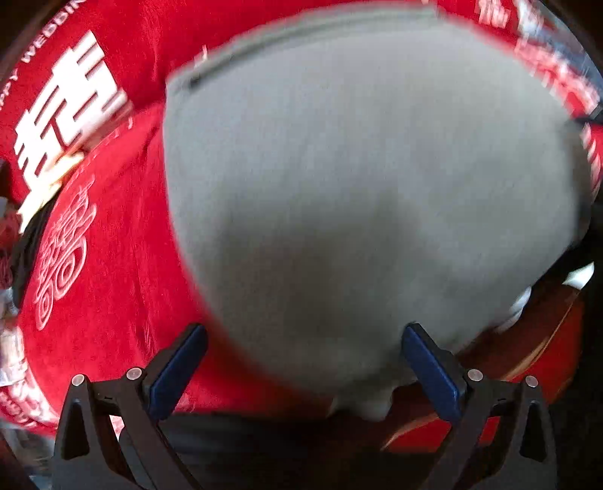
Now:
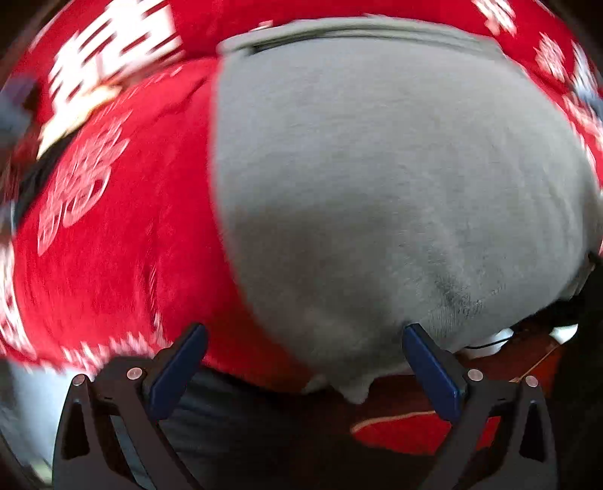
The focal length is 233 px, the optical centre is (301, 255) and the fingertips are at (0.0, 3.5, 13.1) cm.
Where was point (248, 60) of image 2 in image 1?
[191, 95]
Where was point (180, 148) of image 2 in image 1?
[146, 201]
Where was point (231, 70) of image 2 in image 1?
[175, 110]
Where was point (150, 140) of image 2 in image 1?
[117, 199]
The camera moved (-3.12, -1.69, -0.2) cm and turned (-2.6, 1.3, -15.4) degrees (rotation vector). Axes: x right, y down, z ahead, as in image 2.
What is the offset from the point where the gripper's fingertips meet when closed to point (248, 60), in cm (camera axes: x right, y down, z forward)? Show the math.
In image 1: (191, 95)
Lens distortion: too large to triangulate
Estimated depth: about 17.5 cm
Right of the camera: about -5.5 cm
Down from the camera: about -20.4 cm
Offset = (right, down, depth) - fingertips = (-5.5, -20.4, 17.5) - (0.0, 3.5, 13.1) = (-5.5, -23.9, 4.4) cm
Between the fingers? no
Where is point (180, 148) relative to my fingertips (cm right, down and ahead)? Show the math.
In image 1: (146, 201)
Lens distortion: too large to triangulate
Estimated depth: about 16.2 cm
Right of the camera: about -10.2 cm
Down from the camera: about -8.9 cm
Offset = (right, down, depth) - fingertips = (-10.2, -8.9, 16.2) - (0.0, 3.5, 13.1) = (-10.2, -12.4, 3.1) cm
Between the fingers? no
